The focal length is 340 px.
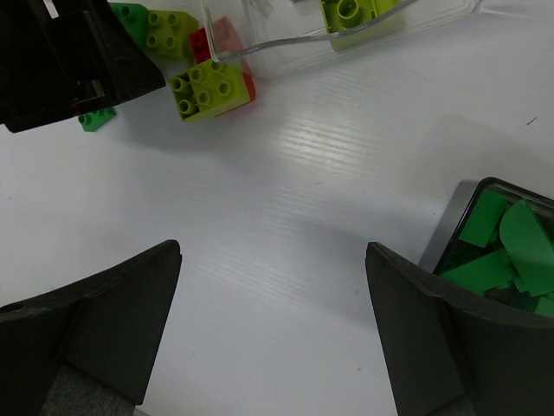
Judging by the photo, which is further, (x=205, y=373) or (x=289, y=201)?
(x=205, y=373)

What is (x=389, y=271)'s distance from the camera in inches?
4.52

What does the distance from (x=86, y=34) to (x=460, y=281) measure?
252 mm

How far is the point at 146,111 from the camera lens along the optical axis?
0.288 meters

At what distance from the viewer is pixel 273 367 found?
0.284 metres

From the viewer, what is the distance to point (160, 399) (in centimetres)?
32.4

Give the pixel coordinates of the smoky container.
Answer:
(450, 230)

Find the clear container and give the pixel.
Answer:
(286, 43)

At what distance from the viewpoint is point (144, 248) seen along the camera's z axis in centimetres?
30.7

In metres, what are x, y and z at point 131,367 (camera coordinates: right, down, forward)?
(-0.047, 0.050, 0.104)

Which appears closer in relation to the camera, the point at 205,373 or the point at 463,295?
the point at 463,295

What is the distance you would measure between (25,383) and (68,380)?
0.012 m

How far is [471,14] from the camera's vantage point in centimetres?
21.2

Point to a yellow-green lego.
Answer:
[351,11]

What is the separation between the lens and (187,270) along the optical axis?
0.296 metres

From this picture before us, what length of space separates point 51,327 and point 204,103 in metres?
0.184

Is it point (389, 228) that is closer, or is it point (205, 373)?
point (389, 228)

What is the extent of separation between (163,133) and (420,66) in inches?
8.07

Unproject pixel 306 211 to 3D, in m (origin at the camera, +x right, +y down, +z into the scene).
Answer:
(0.017, 0.004, 0.259)

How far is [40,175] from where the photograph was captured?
13.07 inches
